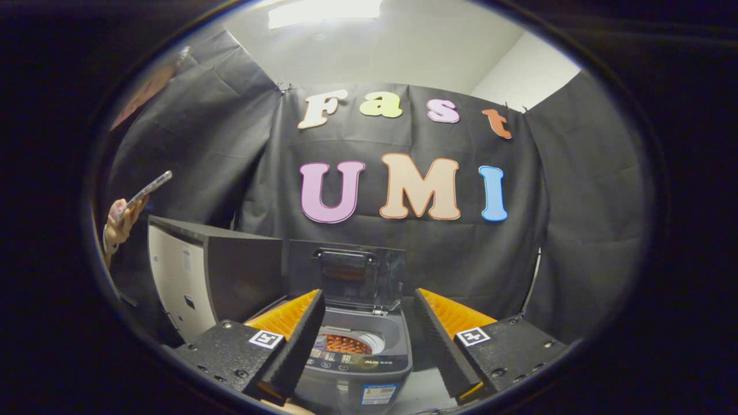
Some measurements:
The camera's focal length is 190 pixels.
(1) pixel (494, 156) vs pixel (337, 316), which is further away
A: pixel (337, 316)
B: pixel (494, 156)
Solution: B
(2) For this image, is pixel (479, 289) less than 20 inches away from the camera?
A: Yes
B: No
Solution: B
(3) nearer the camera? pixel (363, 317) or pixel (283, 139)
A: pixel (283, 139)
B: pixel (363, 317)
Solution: B
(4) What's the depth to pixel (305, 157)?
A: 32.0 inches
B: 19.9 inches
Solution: A
